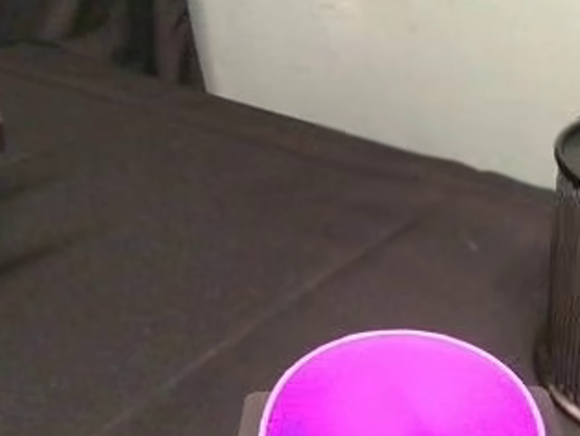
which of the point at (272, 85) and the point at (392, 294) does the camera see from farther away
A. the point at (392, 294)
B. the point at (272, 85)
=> B.
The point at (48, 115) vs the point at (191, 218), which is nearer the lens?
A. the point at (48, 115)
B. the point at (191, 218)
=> B.
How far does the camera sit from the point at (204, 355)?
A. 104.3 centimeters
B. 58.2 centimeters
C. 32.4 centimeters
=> C.
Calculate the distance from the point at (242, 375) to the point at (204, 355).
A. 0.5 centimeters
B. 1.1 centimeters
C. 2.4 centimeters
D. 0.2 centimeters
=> C.
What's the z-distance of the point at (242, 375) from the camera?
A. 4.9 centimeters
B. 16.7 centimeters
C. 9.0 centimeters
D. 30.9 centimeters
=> D.
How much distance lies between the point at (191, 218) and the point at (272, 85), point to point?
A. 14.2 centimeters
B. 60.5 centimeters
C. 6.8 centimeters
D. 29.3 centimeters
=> B.
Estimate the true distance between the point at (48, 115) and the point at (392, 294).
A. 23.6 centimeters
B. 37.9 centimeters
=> B.
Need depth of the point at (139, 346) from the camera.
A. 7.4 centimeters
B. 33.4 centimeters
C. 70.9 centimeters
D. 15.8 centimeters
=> B.
